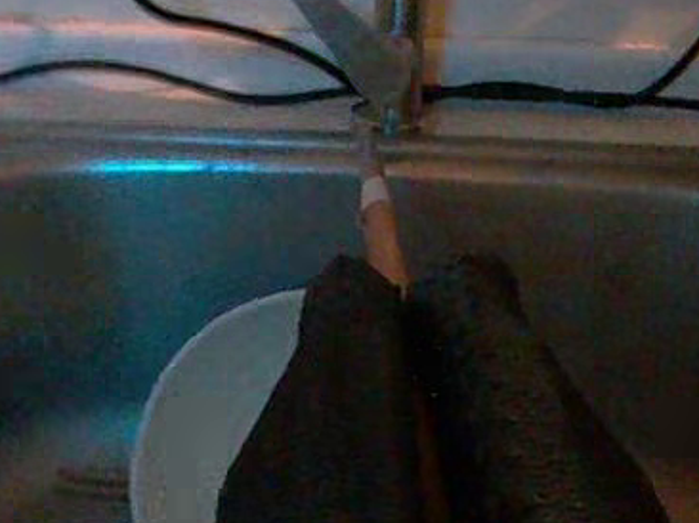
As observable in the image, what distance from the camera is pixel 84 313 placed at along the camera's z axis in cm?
40.3

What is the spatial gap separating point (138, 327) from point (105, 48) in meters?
0.170

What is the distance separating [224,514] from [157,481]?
0.332m

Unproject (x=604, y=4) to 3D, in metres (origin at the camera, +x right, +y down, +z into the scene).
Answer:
(0.148, -0.149, 0.436)

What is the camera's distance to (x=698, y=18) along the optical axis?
43.6cm

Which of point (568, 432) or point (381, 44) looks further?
point (381, 44)

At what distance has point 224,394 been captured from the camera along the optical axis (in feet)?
1.265

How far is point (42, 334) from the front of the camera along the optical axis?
397mm

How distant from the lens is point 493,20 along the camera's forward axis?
445mm

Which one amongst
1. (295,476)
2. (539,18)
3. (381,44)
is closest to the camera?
(295,476)

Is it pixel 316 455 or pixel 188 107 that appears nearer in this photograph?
pixel 316 455

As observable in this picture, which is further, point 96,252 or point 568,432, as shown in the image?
point 96,252

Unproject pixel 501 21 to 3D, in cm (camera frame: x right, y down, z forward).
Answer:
(9.0, -14.2, 44.5)

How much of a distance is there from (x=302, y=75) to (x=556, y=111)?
14.9cm

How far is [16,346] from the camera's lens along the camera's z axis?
1.287ft

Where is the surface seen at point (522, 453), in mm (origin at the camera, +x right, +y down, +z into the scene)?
(14, 16, 63)

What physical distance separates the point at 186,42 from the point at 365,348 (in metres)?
0.405

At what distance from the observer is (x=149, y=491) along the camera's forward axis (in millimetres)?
372

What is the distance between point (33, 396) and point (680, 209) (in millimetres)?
348

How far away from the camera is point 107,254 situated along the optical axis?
1.305ft

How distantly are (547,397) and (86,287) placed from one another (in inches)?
14.42

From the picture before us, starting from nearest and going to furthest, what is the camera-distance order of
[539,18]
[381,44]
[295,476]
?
1. [295,476]
2. [381,44]
3. [539,18]

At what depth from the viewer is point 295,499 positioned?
0.199ft
